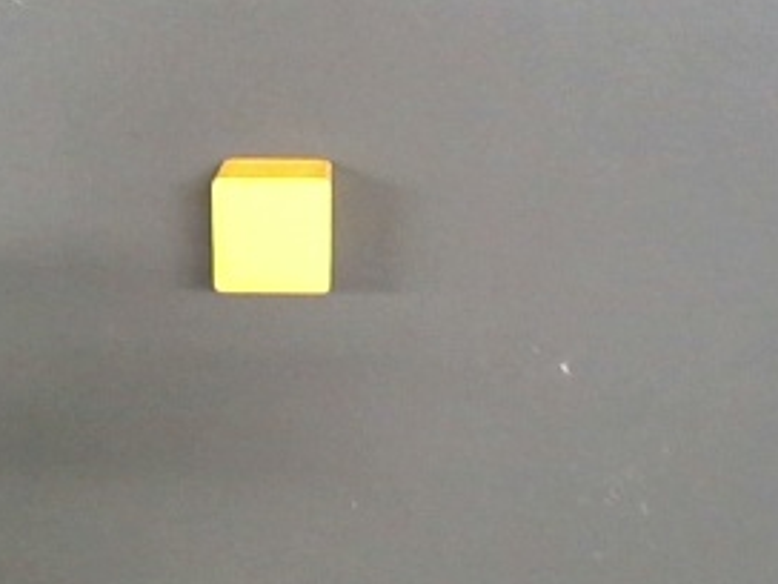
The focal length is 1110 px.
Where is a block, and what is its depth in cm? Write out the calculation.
Pixel: (276, 204)
Endpoints: (213, 226), (330, 226)
Span in pixels = 330 − 213 = 117 px
Real span ≈ 4.9 cm
Distance = focal length × real span ÷ span in pixels = 1110 × 4.9 ÷ 117 = 46.5 cm
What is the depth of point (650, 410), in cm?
55.0
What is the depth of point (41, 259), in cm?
53.6
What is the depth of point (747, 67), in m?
0.51
